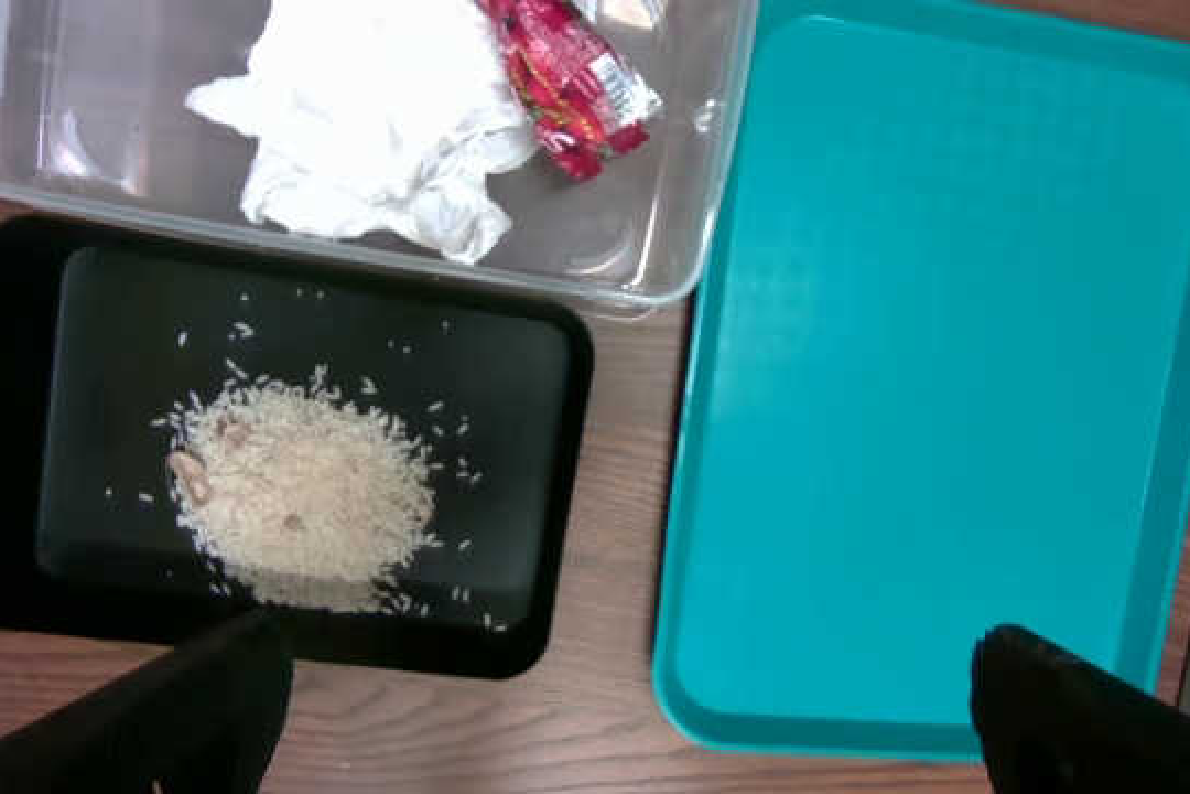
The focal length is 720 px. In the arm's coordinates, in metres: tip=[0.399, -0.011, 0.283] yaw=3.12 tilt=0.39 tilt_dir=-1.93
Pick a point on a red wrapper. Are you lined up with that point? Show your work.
Red wrapper: pixel (591, 100)
Where the gripper would land: (560, 416)
Offset right in the image: about 0.015 m
Offset up in the image: about 0.154 m
Image right, in the arm's axes = (cos(yaw), sin(yaw)) = (cos(3.12), sin(3.12)) = (-1.000, 0.022)
Image up, in the arm's axes = (-sin(yaw), cos(yaw)) = (-0.022, -1.000)
Move = offset right * image right + offset up * image up = 0.015 * (-1.000, 0.022) + 0.154 * (-0.022, -1.000) = (-0.018, -0.154) m
Goal = tip + move = (0.399, -0.011) + (-0.018, -0.154) = (0.381, -0.165) m
Distance to move = sqrt((-0.018)^2 + (-0.154)^2) = 0.155 m
Lined up (within 0.02 m)? 0.155 >= 0.02, so no
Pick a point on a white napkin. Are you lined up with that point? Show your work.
White napkin: pixel (375, 100)
Where the gripper would land: (560, 416)
Offset right in the image: about -0.086 m
Offset up in the image: about 0.151 m
Image right, in the arm's axes = (cos(yaw), sin(yaw)) = (cos(3.12), sin(3.12)) = (-1.000, 0.022)
Image up, in the arm's axes = (-sin(yaw), cos(yaw)) = (-0.022, -1.000)
Move = offset right * image right + offset up * image up = -0.086 * (-1.000, 0.022) + 0.151 * (-0.022, -1.000) = (0.083, -0.153) m
Goal = tip + move = (0.399, -0.011) + (0.083, -0.153) = (0.482, -0.164) m
Distance to move = sqrt(0.083^2 + (-0.153)^2) = 0.174 m
Lined up (within 0.02 m)? 0.174 >= 0.02, so no
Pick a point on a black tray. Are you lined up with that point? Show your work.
Black tray: pixel (76, 561)
Where the gripper would land: (560, 416)
Offset right in the image: about -0.245 m
Offset up in the image: about -0.072 m
Image right, in the arm's axes = (cos(yaw), sin(yaw)) = (cos(3.12), sin(3.12)) = (-1.000, 0.022)
Image up, in the arm's axes = (-sin(yaw), cos(yaw)) = (-0.022, -1.000)
Move = offset right * image right + offset up * image up = -0.245 * (-1.000, 0.022) + (-0.072) * (-0.022, -1.000) = (0.247, 0.067) m
Goal = tip + move = (0.399, -0.011) + (0.247, 0.067) = (0.646, 0.056) m
Distance to move = sqrt(0.247^2 + 0.067^2) = 0.256 m
Lined up (within 0.02 m)? 0.256 >= 0.02, so no
